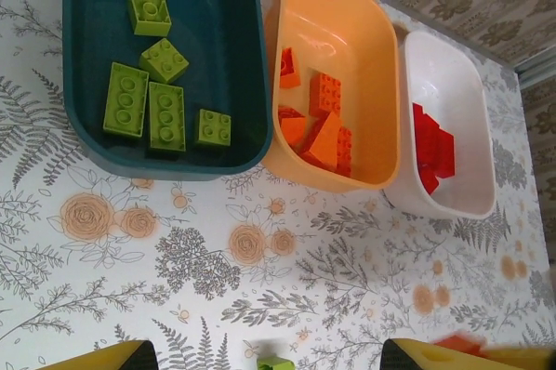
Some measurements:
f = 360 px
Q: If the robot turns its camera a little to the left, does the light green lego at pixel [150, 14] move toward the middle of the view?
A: yes
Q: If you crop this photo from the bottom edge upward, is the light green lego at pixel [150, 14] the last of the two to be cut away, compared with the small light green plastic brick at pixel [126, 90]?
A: yes
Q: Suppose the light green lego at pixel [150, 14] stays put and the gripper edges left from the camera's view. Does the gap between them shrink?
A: yes
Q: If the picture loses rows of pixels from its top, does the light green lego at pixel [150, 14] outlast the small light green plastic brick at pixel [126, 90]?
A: no
